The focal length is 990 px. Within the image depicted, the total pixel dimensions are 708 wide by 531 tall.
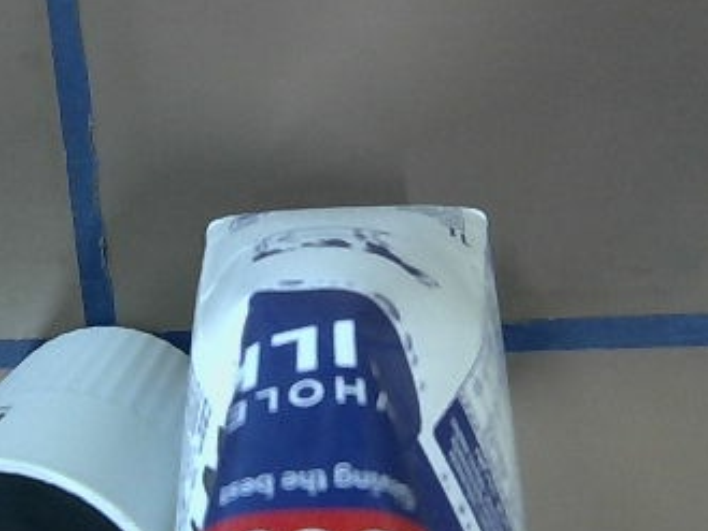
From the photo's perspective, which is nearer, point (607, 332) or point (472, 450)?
point (472, 450)

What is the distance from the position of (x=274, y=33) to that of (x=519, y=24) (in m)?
0.068

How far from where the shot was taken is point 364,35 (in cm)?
27.7

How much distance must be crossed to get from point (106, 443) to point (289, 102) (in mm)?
109

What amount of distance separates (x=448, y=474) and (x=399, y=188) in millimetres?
126

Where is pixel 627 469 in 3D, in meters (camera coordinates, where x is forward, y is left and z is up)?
(0.311, -0.081, -0.061)

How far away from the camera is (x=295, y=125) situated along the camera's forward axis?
28.5 centimetres

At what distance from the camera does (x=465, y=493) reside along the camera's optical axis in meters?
0.180

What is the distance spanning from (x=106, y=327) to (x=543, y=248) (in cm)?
13.3

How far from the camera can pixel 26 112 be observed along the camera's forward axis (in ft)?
0.943

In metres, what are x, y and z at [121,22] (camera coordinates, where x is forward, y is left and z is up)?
(0.279, 0.067, 0.070)

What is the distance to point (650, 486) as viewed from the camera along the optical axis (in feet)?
1.025

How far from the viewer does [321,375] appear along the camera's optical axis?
0.159 m

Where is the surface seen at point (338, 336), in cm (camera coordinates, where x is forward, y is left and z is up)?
(17.0, 0.3, -1.2)

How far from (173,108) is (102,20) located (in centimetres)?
3.3

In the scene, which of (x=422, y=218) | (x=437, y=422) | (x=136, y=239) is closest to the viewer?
(x=437, y=422)

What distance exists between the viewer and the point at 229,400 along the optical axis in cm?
16.5

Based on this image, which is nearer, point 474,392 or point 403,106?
point 474,392

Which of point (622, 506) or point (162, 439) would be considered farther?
point (622, 506)

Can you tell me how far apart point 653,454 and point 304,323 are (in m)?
0.171

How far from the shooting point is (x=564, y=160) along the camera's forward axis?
0.285 meters

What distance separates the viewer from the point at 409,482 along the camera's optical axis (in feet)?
0.466

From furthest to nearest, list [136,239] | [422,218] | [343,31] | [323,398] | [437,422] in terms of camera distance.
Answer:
[136,239], [343,31], [422,218], [437,422], [323,398]
